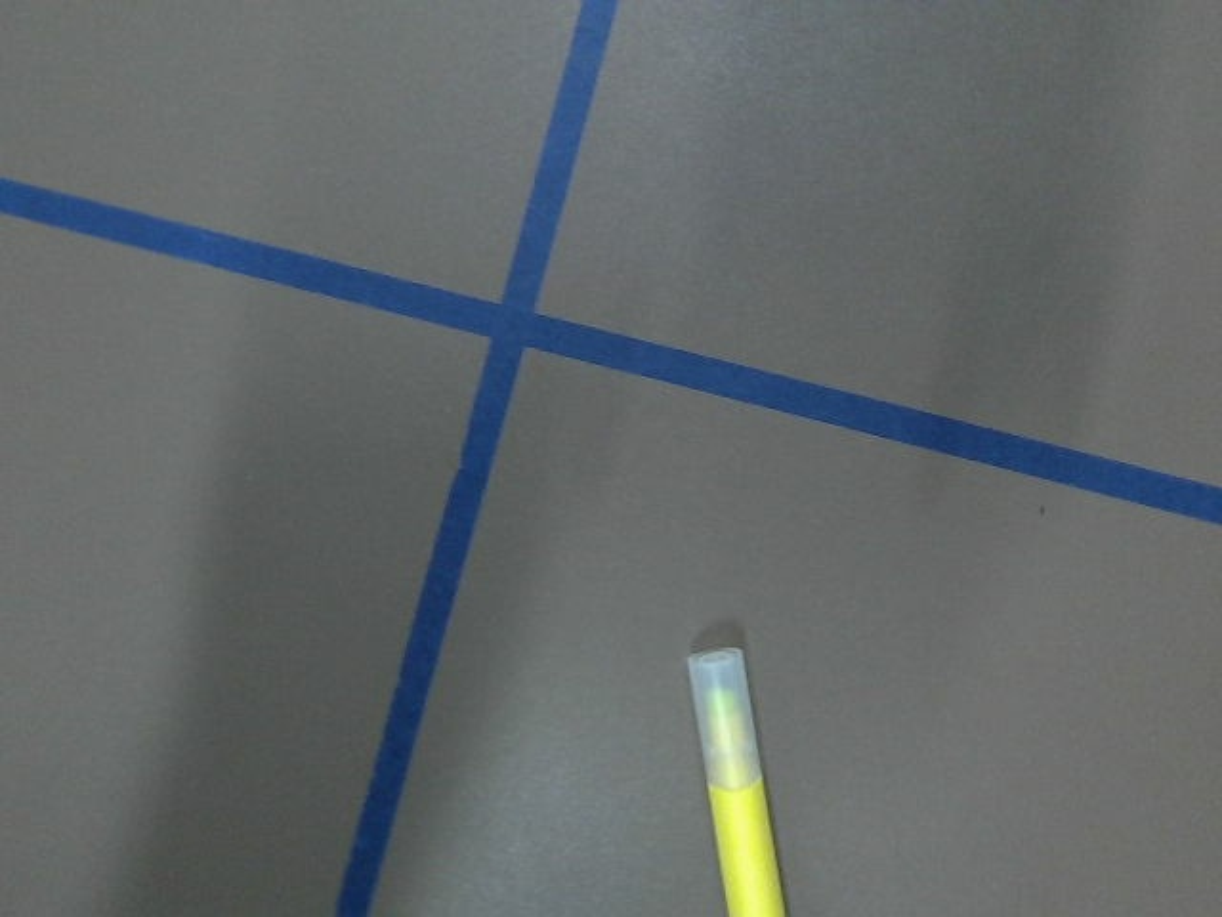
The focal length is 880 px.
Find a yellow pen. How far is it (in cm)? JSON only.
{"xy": [718, 673], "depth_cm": 24.9}
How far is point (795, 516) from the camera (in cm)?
25.4
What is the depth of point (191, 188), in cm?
25.8
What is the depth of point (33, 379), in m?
0.26
